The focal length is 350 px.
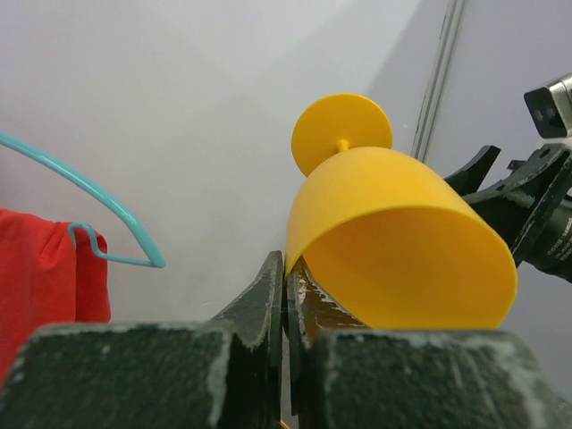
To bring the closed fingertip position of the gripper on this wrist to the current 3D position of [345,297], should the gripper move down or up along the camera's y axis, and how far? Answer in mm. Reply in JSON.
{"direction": "down", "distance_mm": 22}

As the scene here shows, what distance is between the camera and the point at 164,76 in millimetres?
502

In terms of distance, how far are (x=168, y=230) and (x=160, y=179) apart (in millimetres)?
91

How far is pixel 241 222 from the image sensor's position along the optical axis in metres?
0.670

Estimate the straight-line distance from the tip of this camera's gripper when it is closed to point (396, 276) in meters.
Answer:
0.063

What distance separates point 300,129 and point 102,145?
365 millimetres

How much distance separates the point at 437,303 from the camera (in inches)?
6.04

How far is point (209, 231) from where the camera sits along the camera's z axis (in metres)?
0.637

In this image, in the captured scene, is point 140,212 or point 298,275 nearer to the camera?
point 298,275

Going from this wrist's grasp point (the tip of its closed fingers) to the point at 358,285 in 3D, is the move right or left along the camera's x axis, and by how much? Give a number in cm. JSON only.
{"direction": "right", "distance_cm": 3.7}

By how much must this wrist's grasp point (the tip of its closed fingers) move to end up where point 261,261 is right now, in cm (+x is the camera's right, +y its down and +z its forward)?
(-6.1, 8.1, 58.7)

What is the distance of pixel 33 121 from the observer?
1.445ft

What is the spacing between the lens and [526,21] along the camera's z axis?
0.700 meters

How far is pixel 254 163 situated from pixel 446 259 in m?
0.516

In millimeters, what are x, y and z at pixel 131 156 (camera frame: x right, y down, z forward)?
(-239, -85, 519)

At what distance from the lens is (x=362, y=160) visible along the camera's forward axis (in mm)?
146

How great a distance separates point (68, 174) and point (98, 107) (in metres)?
0.253

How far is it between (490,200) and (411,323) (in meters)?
0.113

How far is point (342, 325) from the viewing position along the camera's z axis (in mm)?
75

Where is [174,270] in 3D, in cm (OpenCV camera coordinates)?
(-21.0, 10.1, 62.5)

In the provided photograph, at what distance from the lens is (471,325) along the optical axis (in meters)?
0.136

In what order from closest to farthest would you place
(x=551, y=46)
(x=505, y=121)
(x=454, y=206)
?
(x=454, y=206) → (x=551, y=46) → (x=505, y=121)

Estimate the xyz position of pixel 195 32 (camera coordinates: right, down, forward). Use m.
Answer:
(-0.140, -0.264, 0.504)

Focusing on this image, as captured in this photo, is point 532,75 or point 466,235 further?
point 532,75

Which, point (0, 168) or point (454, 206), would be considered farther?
point (0, 168)

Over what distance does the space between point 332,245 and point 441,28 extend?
2.744ft

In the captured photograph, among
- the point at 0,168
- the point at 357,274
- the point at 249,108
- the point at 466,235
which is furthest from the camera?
the point at 249,108
